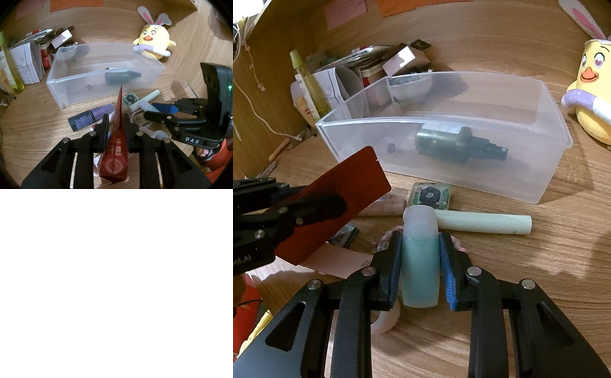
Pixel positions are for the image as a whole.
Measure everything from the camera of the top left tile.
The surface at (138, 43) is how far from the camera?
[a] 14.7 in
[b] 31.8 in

a

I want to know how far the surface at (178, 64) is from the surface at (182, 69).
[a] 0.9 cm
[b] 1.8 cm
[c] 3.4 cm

c

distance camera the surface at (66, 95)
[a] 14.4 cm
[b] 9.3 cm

a

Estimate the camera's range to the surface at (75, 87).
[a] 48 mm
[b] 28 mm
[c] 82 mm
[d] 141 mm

d

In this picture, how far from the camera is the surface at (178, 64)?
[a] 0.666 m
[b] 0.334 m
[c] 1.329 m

b

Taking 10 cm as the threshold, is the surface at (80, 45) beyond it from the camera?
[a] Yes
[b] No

a

